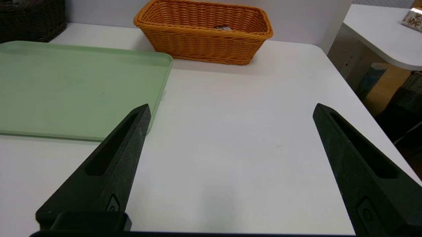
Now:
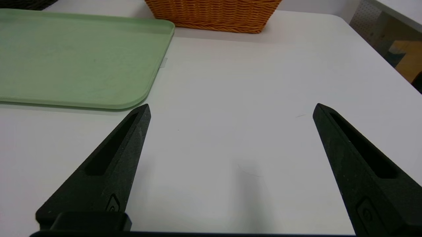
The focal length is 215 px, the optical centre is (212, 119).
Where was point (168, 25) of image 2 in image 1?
[166, 57]
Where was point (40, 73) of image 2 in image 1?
[56, 107]
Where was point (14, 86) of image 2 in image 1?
[34, 121]
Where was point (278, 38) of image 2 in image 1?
[264, 69]
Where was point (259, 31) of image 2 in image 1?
[247, 63]
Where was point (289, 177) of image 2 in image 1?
[267, 202]
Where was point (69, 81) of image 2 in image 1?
[82, 114]
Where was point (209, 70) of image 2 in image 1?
[203, 103]
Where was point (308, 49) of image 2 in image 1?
[289, 81]
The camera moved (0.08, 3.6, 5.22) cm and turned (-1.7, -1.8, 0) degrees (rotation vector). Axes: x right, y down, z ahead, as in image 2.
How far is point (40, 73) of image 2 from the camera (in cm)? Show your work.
In image 1: (56, 107)
Lens distortion: small
Corrected for the turn = (56, 107) rotated by (1.7, 1.8, 0) degrees = (66, 101)
Parallax in y = 101 − 73 = 28 px
Pixels from centre = 101 − 119 = -18 px
Depth = (focal length × move down − pixels from centre × move ahead) / parallax = (215 × 3.6 − (-18) × 5.22) / 28 = (774 − (-93.96)) / 28 = 867.96 / 28 = 31.0 cm
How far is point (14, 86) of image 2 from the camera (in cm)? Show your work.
In image 1: (34, 121)
Lens distortion: small
Corrected for the turn = (34, 121) rotated by (1.7, 1.8, 0) degrees = (45, 115)
Parallax in x = 45 − 14 = 31 px
Pixels from centre = 45 − 212 = -167 px
Depth = (focal length × move right − pixels from centre × move ahead) / parallax = (215 × 0.08 − (-167) × 5.22) / 31 = (17.2 − (-871.74)) / 31 = 888.94 / 31 = 28.7 cm
